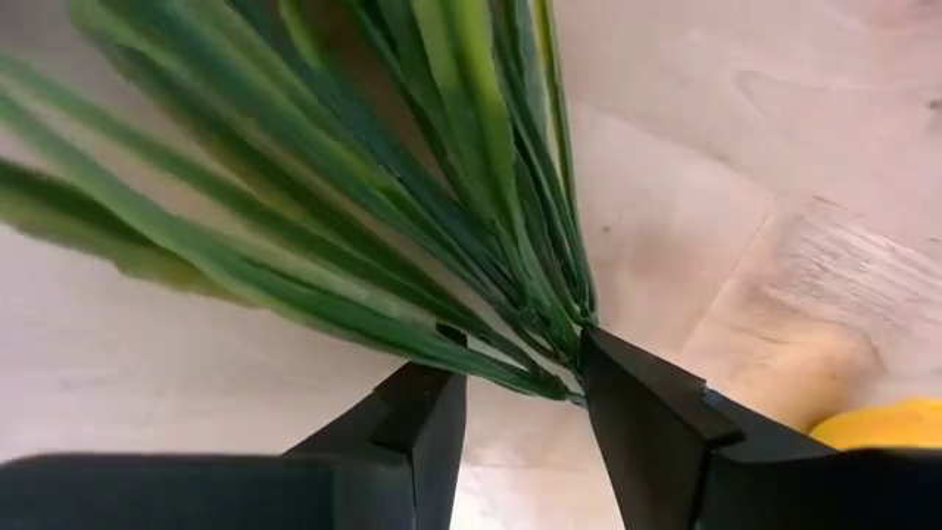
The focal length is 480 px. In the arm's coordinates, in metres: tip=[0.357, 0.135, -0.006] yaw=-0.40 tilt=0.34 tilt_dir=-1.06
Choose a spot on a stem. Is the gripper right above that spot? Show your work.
Stem: at (557, 333)
Where the gripper would land: (518, 353)
Gap right in the picture ≈ 0.004 m
Gap up in the picture ≈ 0.013 m
Picture right, in the arm's axes = (cos(yaw), sin(yaw)) = (cos(-0.40), sin(-0.40)) = (0.921, -0.389)
Picture up, in the arm's axes = (-sin(yaw), cos(yaw)) = (0.389, 0.921)
Move = gap right · picture right + gap up · picture up = 0.004 · (0.921, -0.389) + 0.013 · (0.389, 0.921) = (0.009, 0.010) m
Target = tip + move = (0.357, 0.135) + (0.009, 0.010) = (0.366, 0.145) m
Length of the move = √(0.009² + 0.010²) = 0.013 m
Lined up (within 0.02 m)? 0.013 < 0.02, so yes
